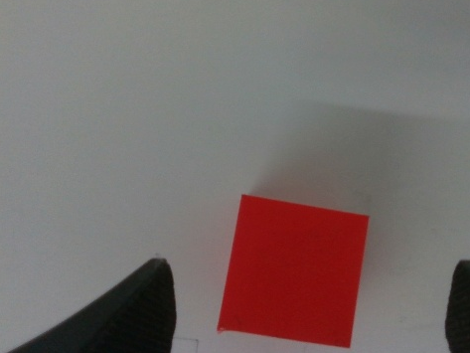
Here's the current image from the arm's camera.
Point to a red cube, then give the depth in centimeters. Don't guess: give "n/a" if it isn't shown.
[293, 269], 17.0 centimetres
